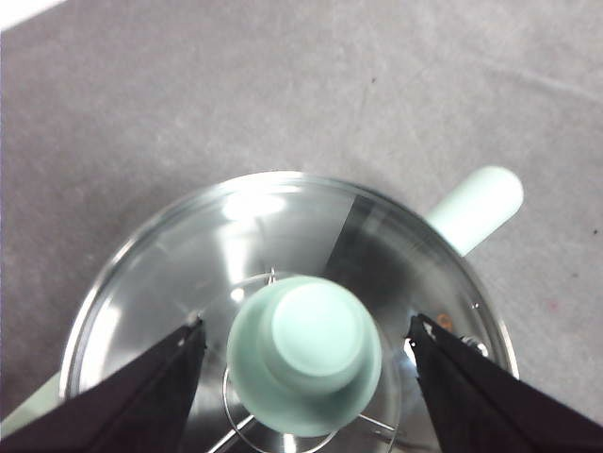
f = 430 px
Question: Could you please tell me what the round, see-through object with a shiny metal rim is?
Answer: A glass lid

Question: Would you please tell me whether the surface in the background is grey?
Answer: Yes, it is grey.

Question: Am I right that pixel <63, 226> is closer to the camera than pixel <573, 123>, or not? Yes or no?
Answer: Yes.

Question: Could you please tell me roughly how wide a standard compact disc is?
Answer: A standard compact disc is about 12 centimetres across.

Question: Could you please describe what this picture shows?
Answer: A pot with a clear glass lid and pale green knob and handles sits on a grey surface, with two dark gripper fingers reaching in from the bottom edge.

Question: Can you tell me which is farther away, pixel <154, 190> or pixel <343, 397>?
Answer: pixel <154, 190>

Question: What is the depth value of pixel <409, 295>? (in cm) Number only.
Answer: 19.1

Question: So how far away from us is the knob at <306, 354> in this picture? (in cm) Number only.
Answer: 11.7

